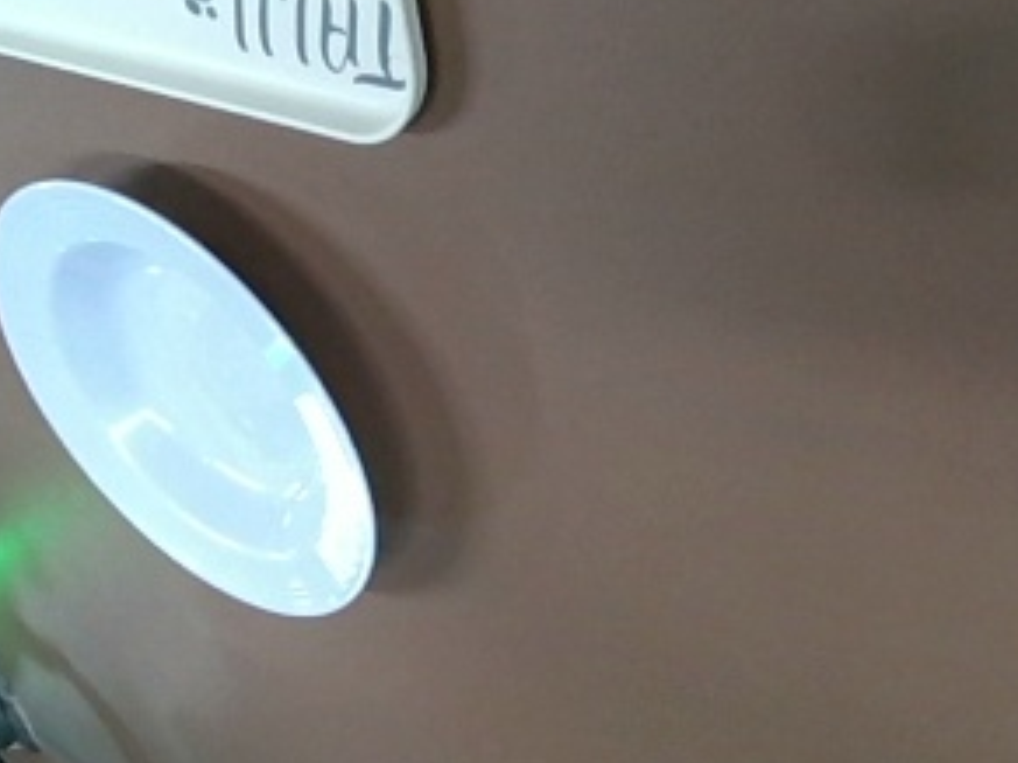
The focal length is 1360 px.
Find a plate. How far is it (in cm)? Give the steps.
Location: (162, 372)
Opposite edges: (20, 189), (342, 604)
Span in the image = √((342 - 20)² + (604 - 189)²) = 525 px
Physical span ≈ 21.5 cm
Distance from the camera = focal length · physical span / span in the image = 1360 · 21.5 / 525 = 55.7 cm
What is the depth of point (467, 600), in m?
0.593
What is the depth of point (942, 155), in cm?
34.9
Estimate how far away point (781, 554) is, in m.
0.465
